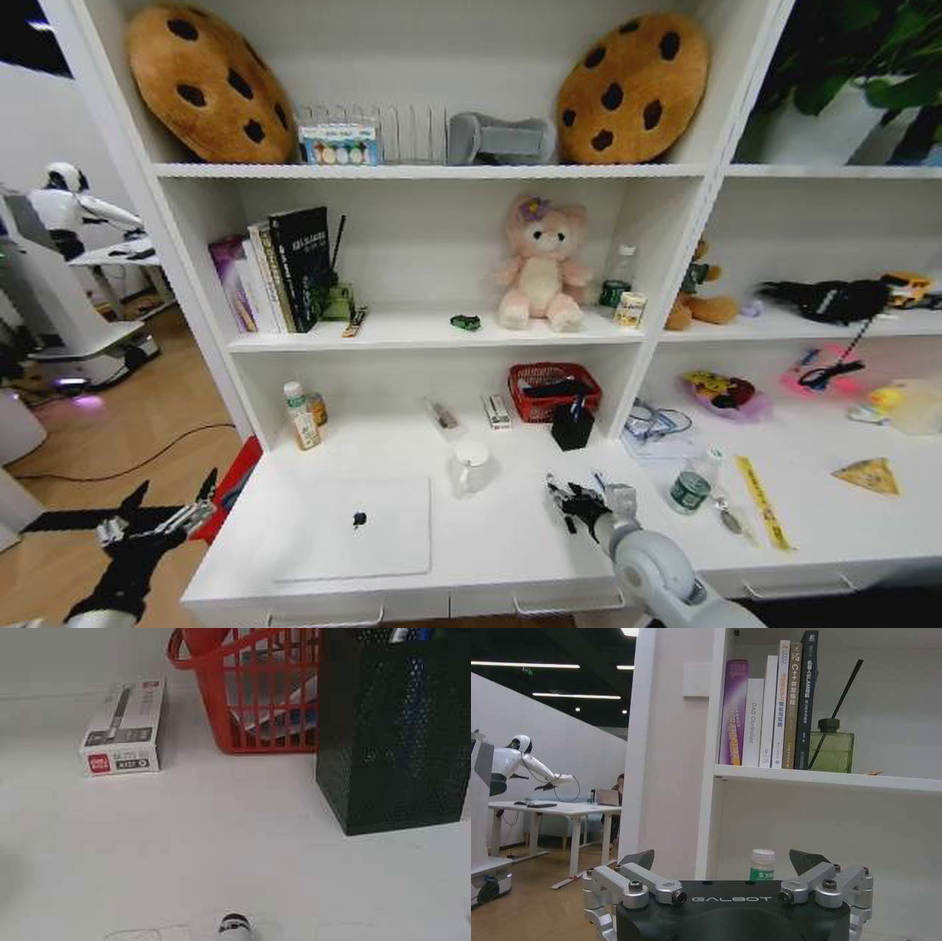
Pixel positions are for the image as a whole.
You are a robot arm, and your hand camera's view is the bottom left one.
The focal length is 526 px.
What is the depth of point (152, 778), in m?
0.386
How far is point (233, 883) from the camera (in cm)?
28.4
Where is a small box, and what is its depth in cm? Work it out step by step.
Pixel: (125, 729)
Edges: (87, 727), (158, 727)
Apparent span = 158 - 87 = 71 px
Physical span ≈ 5.8 cm
Distance from the camera = focal length · physical span / apparent span = 526 · 5.8 / 71 = 43.0 cm
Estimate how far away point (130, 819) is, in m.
0.343
